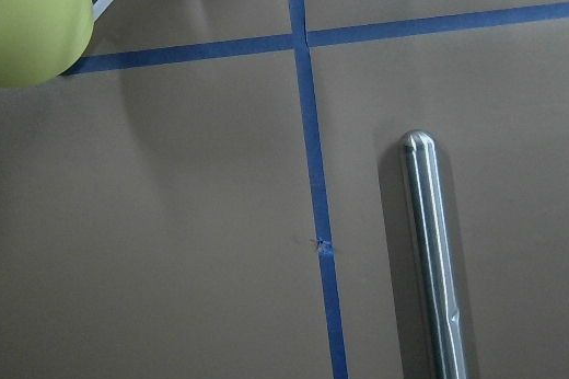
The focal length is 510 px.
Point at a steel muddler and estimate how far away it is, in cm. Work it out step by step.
Position in the image: (436, 266)
Endpoints: (420, 269), (452, 265)
Size in the image = sqrt((452 - 420)^2 + (269 - 265)^2) = 32 px
Actual size: about 2.0 cm
Depth = focal length * actual size / size in the image = 510 * 2.0 / 32 = 31.9 cm
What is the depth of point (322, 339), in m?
0.335
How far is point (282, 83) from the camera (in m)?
0.320
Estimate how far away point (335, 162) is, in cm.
32.6
